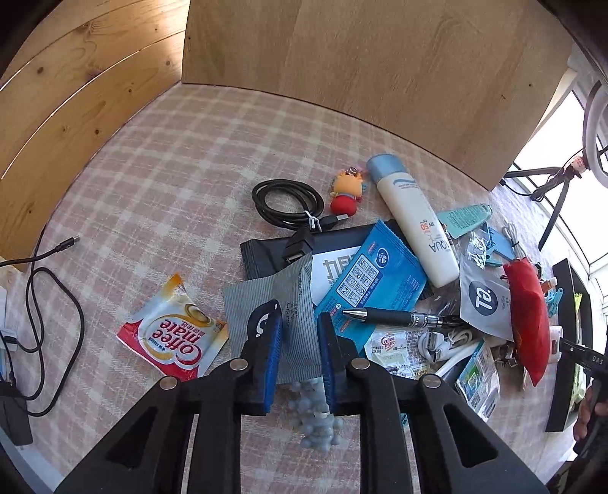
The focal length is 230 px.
Question: how far away is the point at (x=393, y=333) from the camera in this shot
Give it in cm.
Answer: 15.1

Question: I'd like the distance from the camera to the point at (x=137, y=322). Give it in cm.
Answer: 13.6

Question: Can you estimate how far the point at (x=476, y=170) is from the point at (x=393, y=333), in cm?
Answer: 31.4

Question: How much distance lies between the point at (x=137, y=322) and the point at (x=428, y=268), point to point, in cm?
Answer: 23.2

Question: If I'm looking through this camera, how far away is the point at (x=391, y=361), in cm?
Answer: 14.2

Question: what depth is the point at (x=165, y=221) at
Give it in cm.
Answer: 17.3

